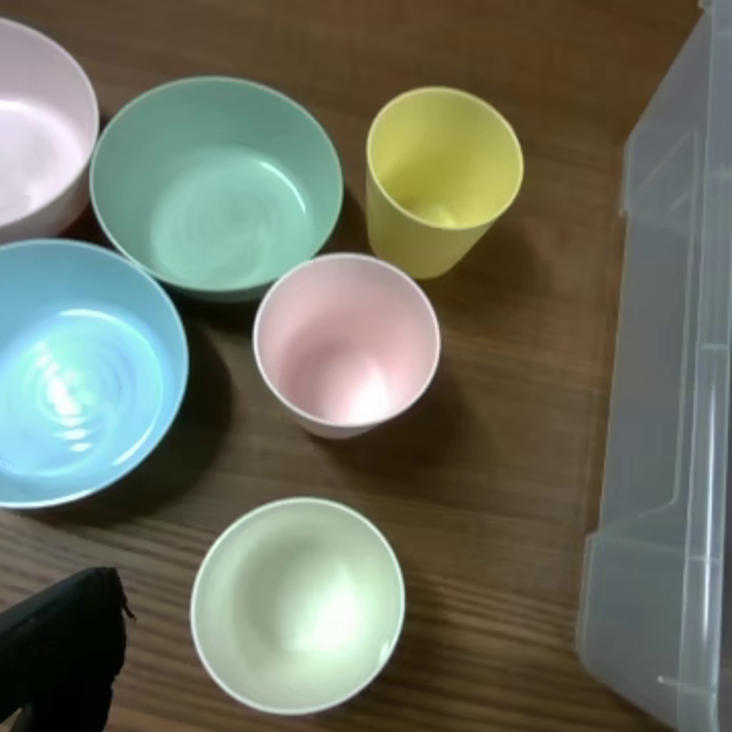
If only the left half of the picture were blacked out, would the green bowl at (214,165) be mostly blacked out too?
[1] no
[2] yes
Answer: [2] yes
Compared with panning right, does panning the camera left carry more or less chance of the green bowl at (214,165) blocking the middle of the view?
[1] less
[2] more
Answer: [2] more
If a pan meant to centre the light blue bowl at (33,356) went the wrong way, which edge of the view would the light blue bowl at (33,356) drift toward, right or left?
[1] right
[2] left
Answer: [2] left
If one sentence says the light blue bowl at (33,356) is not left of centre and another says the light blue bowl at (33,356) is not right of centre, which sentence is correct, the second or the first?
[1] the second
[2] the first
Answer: [1] the second
